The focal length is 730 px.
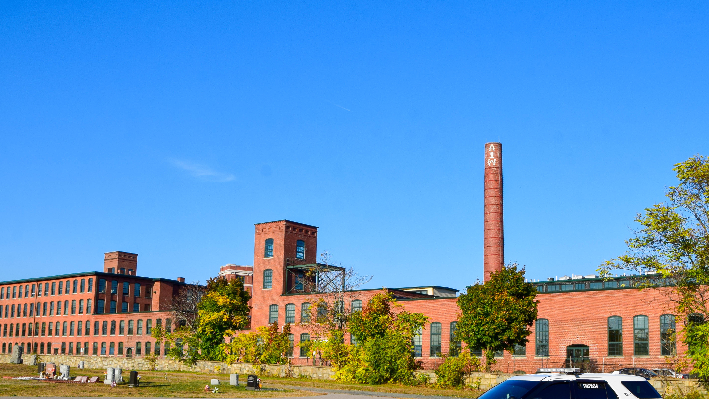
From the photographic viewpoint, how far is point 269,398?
101ft

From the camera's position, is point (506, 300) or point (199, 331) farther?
point (199, 331)

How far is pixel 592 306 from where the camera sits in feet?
176

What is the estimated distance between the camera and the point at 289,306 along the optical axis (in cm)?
7046

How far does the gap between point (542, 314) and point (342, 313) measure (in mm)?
15610

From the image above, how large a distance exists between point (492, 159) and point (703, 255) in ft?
108

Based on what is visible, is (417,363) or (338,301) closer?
(417,363)

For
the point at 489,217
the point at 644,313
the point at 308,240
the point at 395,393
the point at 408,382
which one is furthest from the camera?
the point at 308,240

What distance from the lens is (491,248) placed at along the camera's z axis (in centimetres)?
6083

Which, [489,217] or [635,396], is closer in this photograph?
[635,396]

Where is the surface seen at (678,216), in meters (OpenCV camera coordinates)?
(13.72, 0.72, 30.56)

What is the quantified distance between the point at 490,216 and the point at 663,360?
60.2 ft

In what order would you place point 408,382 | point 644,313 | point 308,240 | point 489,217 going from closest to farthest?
point 408,382, point 644,313, point 489,217, point 308,240

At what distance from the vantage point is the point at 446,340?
60744mm

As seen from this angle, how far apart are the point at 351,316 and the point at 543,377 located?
34876 mm

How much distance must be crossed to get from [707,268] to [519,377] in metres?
20.8

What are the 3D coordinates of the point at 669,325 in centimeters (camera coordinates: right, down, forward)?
(2172, 865, 4958)

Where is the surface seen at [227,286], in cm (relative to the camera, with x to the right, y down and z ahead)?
(-1164, 800, 6694)

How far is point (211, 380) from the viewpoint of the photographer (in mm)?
41923

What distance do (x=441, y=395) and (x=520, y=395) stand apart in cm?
2202

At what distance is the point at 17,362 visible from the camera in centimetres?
7247

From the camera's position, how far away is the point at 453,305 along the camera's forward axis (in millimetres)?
60774

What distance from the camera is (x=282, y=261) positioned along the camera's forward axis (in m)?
72.3
